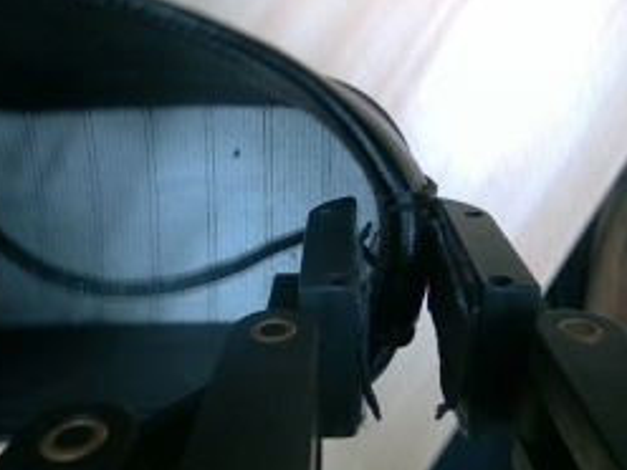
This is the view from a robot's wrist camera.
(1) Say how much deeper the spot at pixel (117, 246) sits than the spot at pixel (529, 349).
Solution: 4.0 inches.
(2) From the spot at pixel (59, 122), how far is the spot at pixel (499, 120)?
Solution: 5.6 inches.
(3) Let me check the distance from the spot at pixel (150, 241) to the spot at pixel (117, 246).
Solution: 0.4 inches.
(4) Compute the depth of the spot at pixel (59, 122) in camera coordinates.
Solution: 6.7 inches.
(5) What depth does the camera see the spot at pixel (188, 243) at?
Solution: 7.1 inches.
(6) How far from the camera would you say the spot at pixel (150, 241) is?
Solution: 7.0 inches.
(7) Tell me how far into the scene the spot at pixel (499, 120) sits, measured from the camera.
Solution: 7.5 inches.
